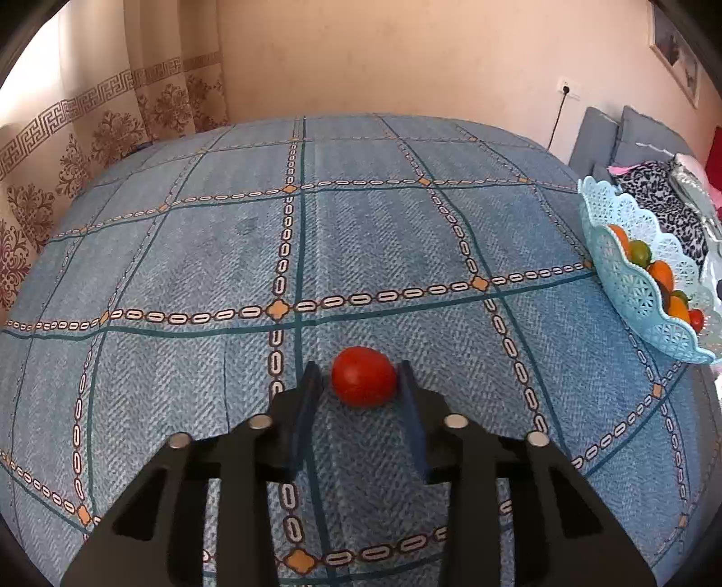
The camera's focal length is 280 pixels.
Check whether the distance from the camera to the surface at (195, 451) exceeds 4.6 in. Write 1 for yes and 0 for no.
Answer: 0
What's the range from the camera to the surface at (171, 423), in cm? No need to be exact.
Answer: 10 cm
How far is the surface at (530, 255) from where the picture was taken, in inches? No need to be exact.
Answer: 7 in
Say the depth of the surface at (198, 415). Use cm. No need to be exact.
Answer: 11 cm
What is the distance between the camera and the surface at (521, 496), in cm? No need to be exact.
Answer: 5 cm
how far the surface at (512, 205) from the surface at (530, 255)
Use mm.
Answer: 70 mm
